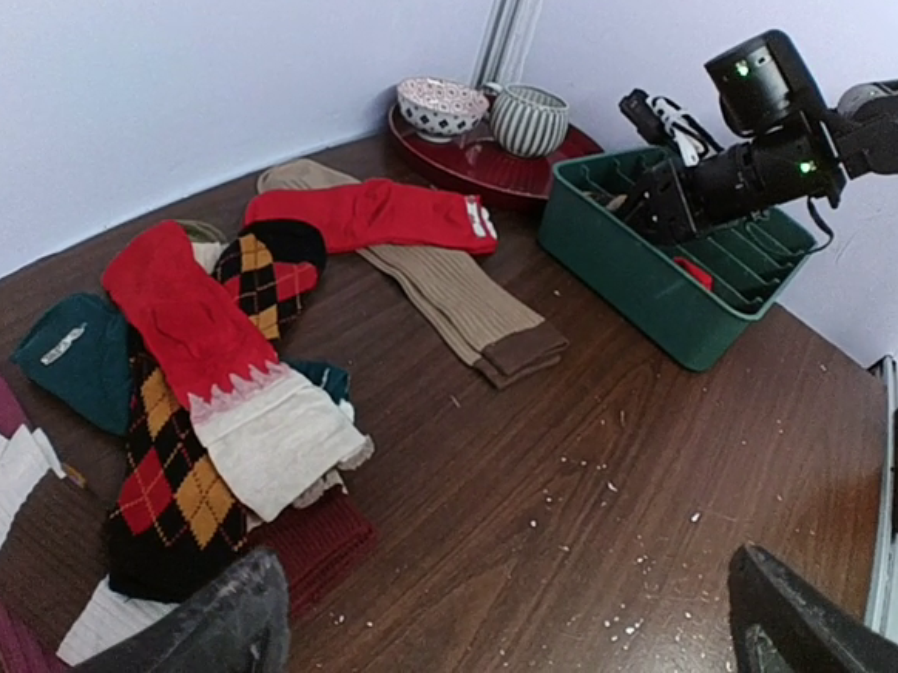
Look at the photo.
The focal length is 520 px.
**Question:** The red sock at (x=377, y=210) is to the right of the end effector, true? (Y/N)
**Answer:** N

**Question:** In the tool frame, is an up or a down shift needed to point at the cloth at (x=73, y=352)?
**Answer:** Down

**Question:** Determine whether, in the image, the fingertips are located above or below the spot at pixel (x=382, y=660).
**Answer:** Above

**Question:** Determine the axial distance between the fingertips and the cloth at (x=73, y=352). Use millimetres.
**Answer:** 166 millimetres

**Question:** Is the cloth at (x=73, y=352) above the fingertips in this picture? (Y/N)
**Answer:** Y

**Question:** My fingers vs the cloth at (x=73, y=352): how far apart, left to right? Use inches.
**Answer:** Left: 11.6 inches

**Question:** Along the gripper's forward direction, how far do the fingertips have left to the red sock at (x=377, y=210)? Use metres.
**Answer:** 0.385 metres

